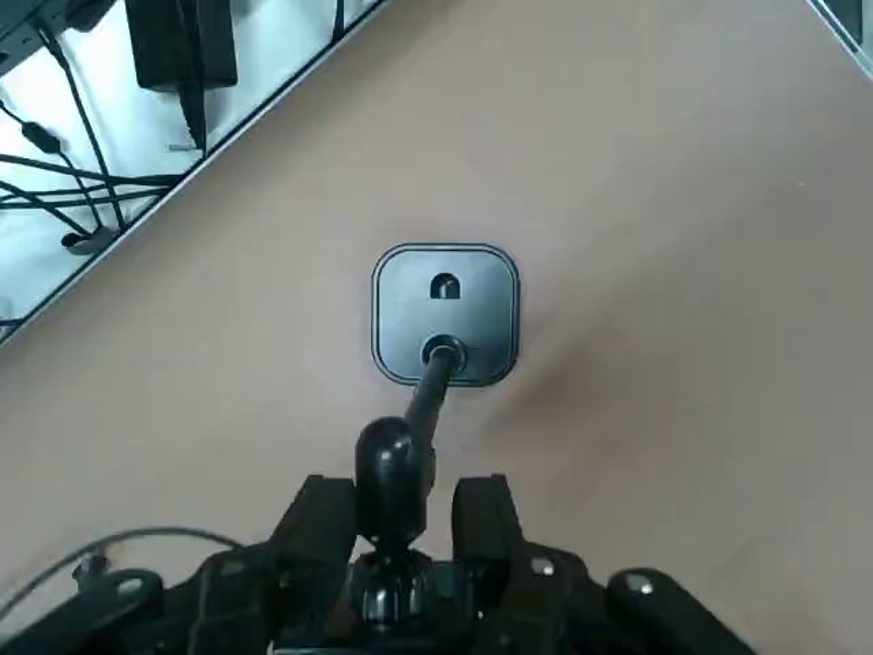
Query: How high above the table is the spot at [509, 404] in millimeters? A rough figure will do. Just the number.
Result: 0
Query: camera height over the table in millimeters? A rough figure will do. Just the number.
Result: 464
